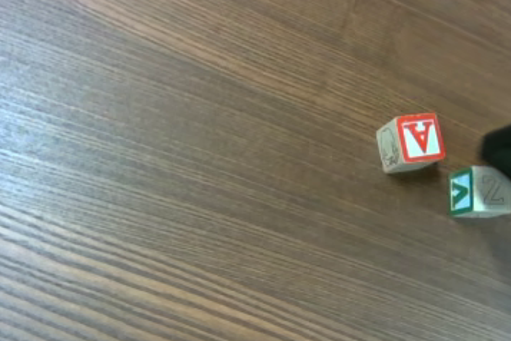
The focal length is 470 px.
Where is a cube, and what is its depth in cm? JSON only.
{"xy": [410, 138], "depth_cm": 28.6}
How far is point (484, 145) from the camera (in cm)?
26.6
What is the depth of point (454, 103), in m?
0.330
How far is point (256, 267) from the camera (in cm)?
28.4
